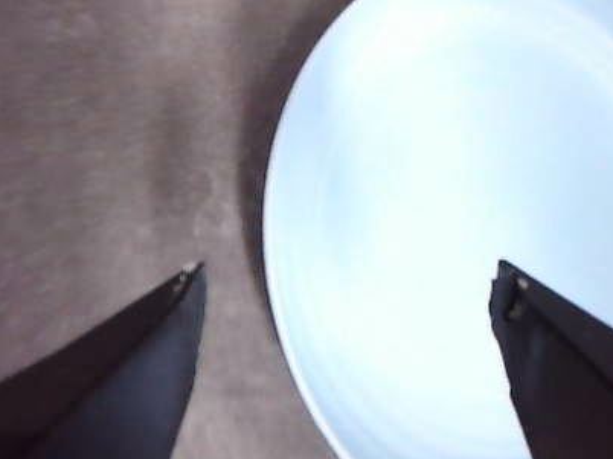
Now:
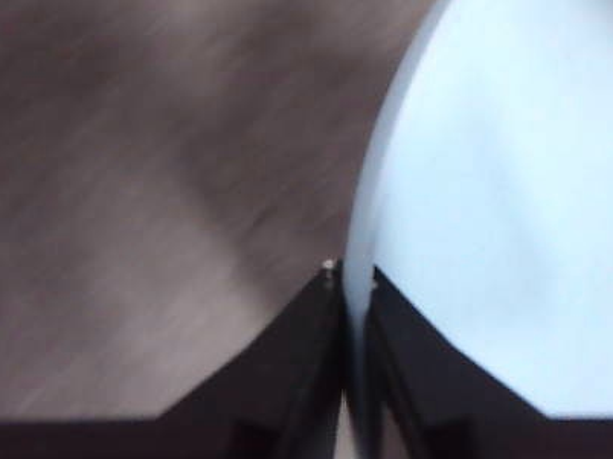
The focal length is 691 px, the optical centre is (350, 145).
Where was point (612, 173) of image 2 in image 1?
out of view
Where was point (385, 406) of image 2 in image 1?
on the gripper
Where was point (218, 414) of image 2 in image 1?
on the gripper
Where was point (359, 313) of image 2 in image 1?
on the gripper
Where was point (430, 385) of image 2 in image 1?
on the gripper
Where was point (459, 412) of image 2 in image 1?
on the gripper
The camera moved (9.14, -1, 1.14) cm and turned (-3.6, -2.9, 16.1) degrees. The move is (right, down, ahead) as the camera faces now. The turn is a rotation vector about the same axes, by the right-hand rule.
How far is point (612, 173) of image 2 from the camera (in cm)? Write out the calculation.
Match in image 1: out of view, so can't triangulate
Depth: about 18.5 cm
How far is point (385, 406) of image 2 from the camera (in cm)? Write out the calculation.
Match in image 1: it moves with the camera, so can't triangulate
Depth: about 9.5 cm
